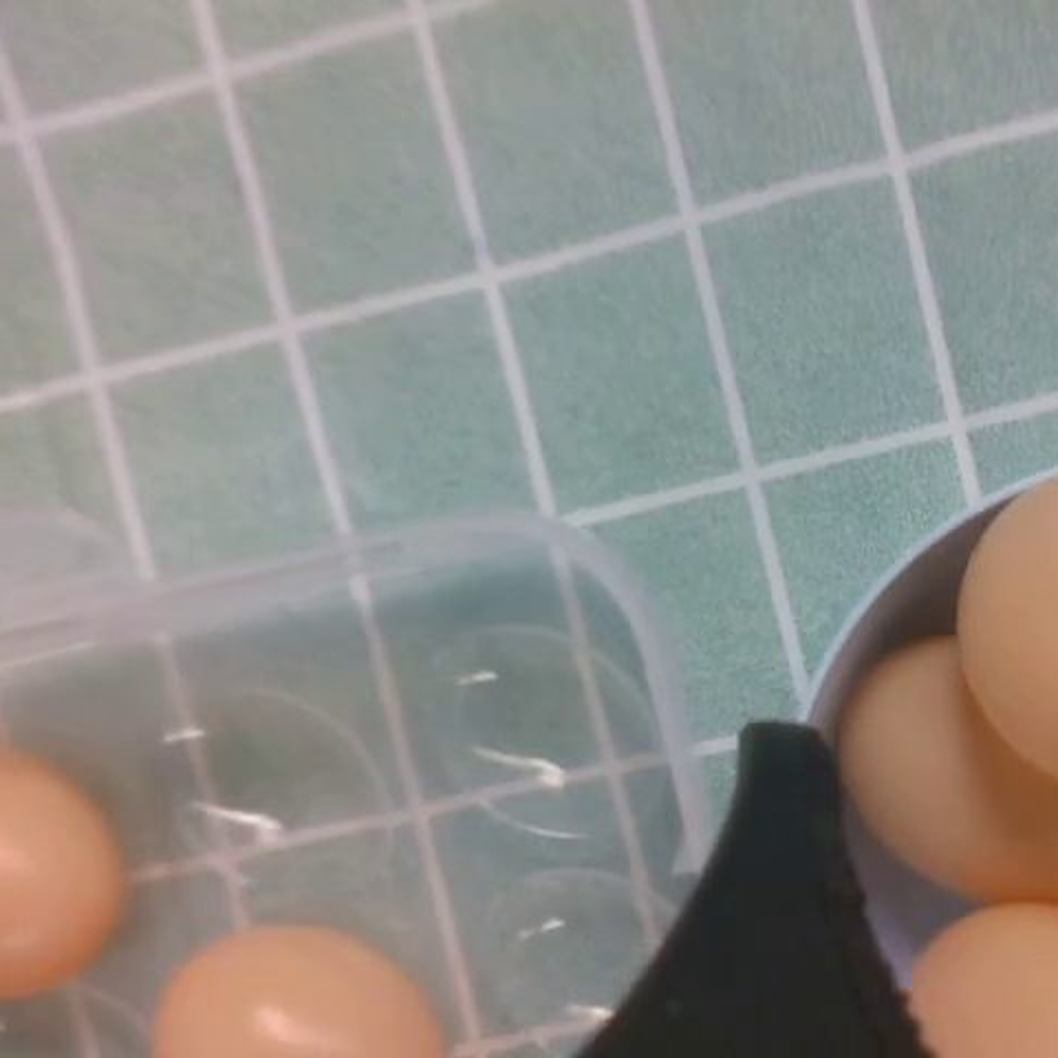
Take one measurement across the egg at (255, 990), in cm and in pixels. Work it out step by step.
Physical size: about 4.2 cm
Opposite edges: (166, 990), (417, 990)
Size in the image = 417 - 166 = 251 px
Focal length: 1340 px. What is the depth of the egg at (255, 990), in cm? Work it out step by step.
Depth = focal length * physical size / size in the image = 1340 * 4.2 / 251 = 22.4 cm
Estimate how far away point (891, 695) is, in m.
0.208
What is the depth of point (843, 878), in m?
0.085
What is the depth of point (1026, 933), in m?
0.183
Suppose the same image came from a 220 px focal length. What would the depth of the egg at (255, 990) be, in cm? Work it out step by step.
Depth = focal length * physical size / size in the image = 220 * 4.2 / 251 = 3.7 cm
